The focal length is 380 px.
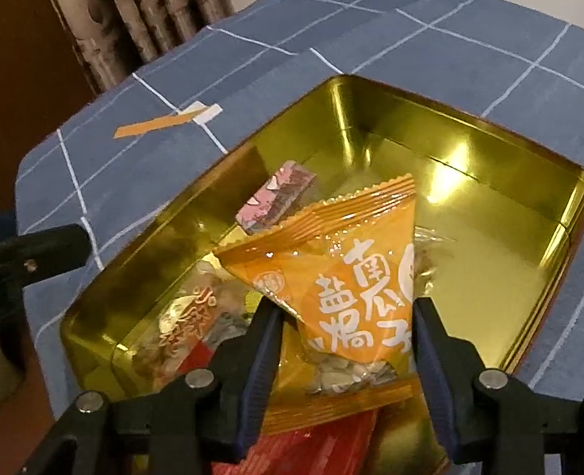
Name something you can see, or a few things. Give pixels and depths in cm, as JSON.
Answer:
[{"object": "pink packet", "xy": [278, 193], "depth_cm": 20.4}, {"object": "orange snack packet", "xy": [352, 273], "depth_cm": 11.3}, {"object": "open gold tin", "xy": [352, 84], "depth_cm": 22.8}]

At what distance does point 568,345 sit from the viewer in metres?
0.144

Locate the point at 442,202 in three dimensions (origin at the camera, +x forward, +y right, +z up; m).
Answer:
(0.210, 0.088, 0.020)

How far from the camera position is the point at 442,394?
7.8cm

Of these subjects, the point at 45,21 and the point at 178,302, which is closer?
the point at 178,302

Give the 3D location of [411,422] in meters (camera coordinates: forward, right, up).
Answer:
(0.150, 0.051, -0.084)

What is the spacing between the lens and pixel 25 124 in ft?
2.592

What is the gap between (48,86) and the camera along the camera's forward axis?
0.783 m

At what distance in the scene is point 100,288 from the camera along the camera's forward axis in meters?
0.186

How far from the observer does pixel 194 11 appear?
88.3cm

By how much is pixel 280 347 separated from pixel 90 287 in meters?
0.126

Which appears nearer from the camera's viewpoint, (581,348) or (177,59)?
(581,348)

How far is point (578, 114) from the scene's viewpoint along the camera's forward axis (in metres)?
0.219

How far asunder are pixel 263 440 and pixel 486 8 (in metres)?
0.456

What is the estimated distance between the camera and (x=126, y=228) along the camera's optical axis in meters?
0.254

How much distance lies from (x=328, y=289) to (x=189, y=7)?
1025 mm

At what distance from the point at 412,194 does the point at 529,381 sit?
111mm

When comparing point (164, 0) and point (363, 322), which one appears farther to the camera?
point (164, 0)
